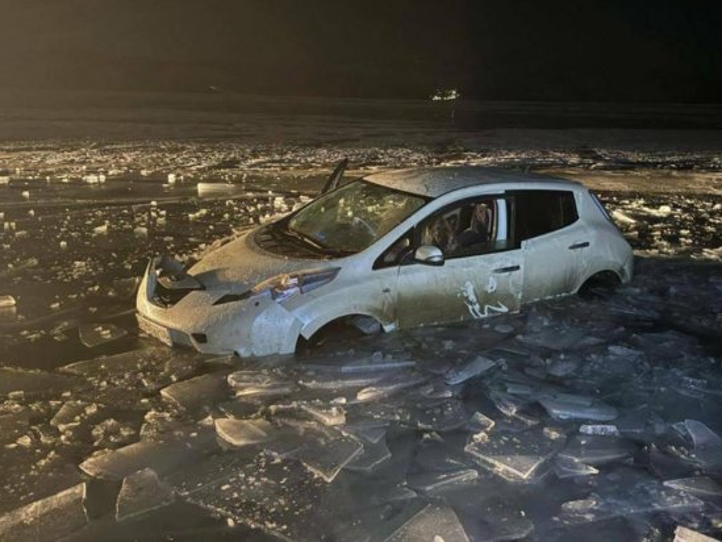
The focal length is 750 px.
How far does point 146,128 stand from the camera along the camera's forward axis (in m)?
26.0

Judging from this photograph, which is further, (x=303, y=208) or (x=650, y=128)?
(x=650, y=128)

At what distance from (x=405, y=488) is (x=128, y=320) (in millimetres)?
3825

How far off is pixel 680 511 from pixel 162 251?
7401 millimetres

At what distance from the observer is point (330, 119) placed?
3195 centimetres

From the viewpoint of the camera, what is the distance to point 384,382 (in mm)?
5858

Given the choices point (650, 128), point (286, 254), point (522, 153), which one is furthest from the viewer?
point (650, 128)

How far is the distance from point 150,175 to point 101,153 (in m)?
4.26

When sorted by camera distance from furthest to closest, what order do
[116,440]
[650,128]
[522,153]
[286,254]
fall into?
[650,128] > [522,153] > [286,254] > [116,440]

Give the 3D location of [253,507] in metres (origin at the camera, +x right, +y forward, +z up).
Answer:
(-0.60, 4.27, -1.33)

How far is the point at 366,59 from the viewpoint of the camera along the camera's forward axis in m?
67.3

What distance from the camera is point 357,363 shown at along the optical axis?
19.9ft

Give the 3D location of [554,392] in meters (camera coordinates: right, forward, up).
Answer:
(1.50, 5.79, -0.95)

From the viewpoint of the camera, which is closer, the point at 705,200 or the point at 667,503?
the point at 667,503

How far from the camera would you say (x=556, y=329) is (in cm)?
705

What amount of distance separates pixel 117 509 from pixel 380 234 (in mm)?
3107

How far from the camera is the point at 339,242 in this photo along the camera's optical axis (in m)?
6.57

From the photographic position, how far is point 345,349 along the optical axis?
6.36 meters

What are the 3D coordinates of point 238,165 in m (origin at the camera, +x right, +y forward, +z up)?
(-2.91, 18.11, 2.52)

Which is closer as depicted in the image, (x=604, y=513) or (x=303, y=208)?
(x=604, y=513)

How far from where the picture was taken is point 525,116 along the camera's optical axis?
36.6 meters

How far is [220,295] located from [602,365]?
10.7 ft

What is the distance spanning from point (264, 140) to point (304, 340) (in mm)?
18383
